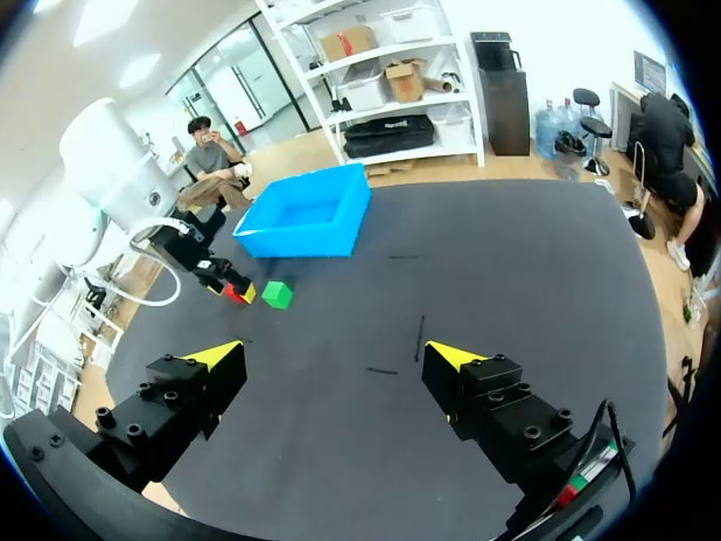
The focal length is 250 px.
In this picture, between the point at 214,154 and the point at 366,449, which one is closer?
the point at 366,449

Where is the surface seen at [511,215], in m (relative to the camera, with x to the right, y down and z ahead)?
(0.238, -0.082, 0.329)

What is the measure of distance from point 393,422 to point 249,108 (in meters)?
4.34

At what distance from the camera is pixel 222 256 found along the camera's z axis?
524mm

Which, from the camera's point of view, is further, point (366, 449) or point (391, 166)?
point (391, 166)

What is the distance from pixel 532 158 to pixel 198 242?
2117 millimetres

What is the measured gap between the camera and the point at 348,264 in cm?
37.9

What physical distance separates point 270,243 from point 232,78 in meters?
4.09

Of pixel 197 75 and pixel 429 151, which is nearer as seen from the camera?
pixel 429 151

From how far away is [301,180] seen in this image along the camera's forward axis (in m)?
0.47

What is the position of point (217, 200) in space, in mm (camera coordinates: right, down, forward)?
(-1137, -557, 1684)

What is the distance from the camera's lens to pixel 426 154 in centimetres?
163.9

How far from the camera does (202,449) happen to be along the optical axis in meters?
0.23

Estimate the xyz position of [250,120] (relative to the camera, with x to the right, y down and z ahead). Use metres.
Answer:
(-1.780, -2.463, 3.232)

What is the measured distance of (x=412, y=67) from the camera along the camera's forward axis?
3.635 ft

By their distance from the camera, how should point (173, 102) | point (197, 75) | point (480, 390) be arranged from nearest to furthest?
point (480, 390) → point (197, 75) → point (173, 102)

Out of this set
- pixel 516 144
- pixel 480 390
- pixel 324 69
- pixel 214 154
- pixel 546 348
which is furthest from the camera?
pixel 214 154

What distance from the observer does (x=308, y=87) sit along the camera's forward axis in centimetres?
138.0

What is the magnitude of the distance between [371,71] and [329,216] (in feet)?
4.64

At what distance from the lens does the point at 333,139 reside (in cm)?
173.5

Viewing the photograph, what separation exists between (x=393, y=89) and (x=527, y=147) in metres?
1.11

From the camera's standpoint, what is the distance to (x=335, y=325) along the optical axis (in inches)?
12.51

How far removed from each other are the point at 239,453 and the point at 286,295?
247mm
